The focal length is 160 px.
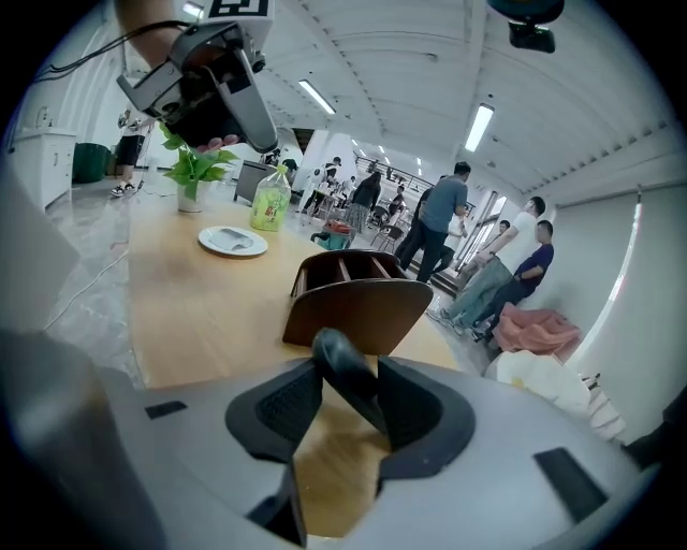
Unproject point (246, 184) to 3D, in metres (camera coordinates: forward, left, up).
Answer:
(2.262, 1.672, 1.570)

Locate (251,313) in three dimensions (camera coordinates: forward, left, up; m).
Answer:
(0.194, 0.124, -0.047)

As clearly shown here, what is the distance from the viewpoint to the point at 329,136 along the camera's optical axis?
160.92 inches

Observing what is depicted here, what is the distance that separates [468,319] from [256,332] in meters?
2.016

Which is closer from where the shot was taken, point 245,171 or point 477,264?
point 245,171

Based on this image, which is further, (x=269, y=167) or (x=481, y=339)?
(x=269, y=167)

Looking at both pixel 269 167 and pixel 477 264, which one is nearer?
pixel 269 167

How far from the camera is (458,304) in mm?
1480

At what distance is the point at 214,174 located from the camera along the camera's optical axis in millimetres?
358

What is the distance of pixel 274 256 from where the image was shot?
35.8 cm

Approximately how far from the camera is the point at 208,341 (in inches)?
5.21

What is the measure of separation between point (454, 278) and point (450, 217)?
8.842 ft

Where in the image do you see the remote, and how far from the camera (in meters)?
(349, 377), 0.085 meters

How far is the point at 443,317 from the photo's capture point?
158.3 centimetres

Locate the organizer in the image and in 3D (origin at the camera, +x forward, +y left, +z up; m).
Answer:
(360, 300), at (0.169, -0.015, -0.024)

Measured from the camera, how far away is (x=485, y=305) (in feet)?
4.659

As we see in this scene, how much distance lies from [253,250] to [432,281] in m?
3.632

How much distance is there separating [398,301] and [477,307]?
1.878 meters

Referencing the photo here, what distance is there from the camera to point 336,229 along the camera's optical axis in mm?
1610
